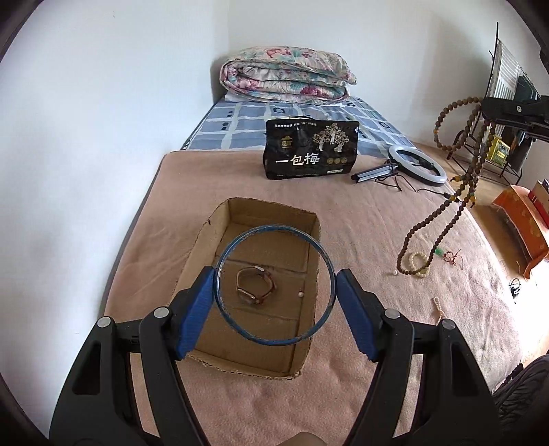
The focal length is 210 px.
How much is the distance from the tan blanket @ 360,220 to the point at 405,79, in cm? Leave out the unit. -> 170
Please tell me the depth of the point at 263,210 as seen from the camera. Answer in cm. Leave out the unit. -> 37
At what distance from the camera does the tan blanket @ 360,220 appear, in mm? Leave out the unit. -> 435
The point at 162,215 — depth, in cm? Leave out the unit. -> 41
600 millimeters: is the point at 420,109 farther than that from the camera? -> Yes.
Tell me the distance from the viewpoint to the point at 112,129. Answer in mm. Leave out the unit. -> 293
